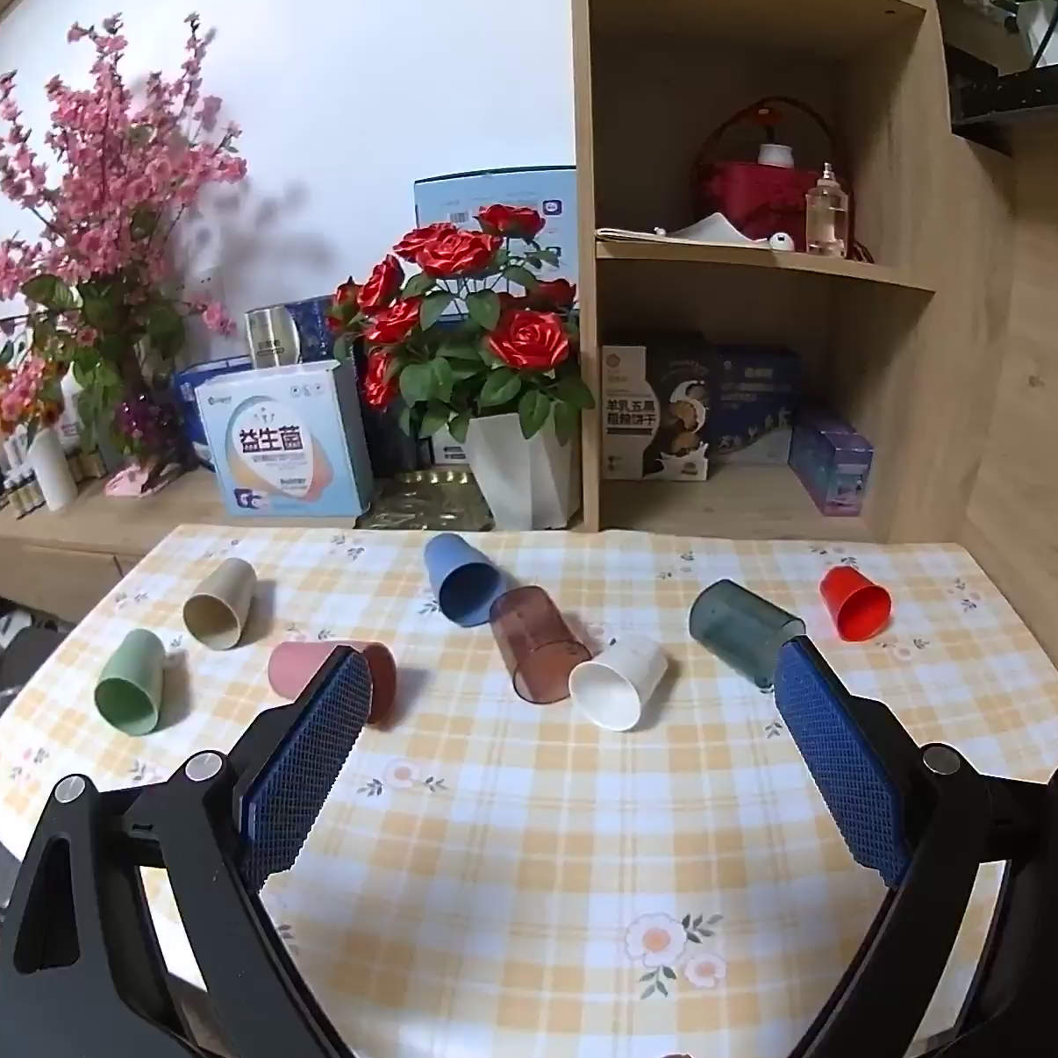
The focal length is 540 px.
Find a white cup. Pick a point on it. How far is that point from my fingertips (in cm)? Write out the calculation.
Where the fingertips would meet: at (572, 658), depth ≈ 12.9 cm
White cup: at (612, 687), depth ≈ 42.3 cm
Forward = object depth - fingertip depth = 42.3 - 12.9 = 29.4 cm
Right of the fingertips ≈ 3.5 cm
Down from the fingertips ≈ 10.8 cm
Distance = sqrt(forward^2 + right^2 + down^2) = sqrt(29.4^2 + 3.5^2 + 10.8^2) = 31.5 cm
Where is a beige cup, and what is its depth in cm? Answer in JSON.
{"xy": [218, 608], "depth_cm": 50.3}
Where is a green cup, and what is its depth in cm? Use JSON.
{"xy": [120, 695], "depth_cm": 38.1}
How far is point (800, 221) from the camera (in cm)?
62.5
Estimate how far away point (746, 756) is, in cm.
37.9
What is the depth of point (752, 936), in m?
0.246
